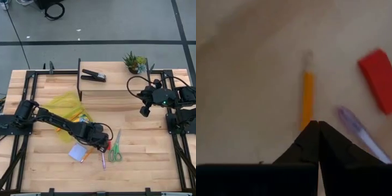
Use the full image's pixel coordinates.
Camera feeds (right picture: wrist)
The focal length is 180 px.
the orange pencil at 307,98 up/down from approach axis (gripper frame) - Up by 1.4 centimeters.
the red eraser at 381,80 up/down from approach axis (gripper frame) - Up by 2.3 centimeters.
the red eraser at 381,80 forward distance from tips along the approach axis - 3.5 centimeters.
L/R of the red eraser at 381,80 w.r.t. gripper - Right.
the orange pencil at 307,98 ahead of fingertips along the tool axis - 2.0 centimeters.
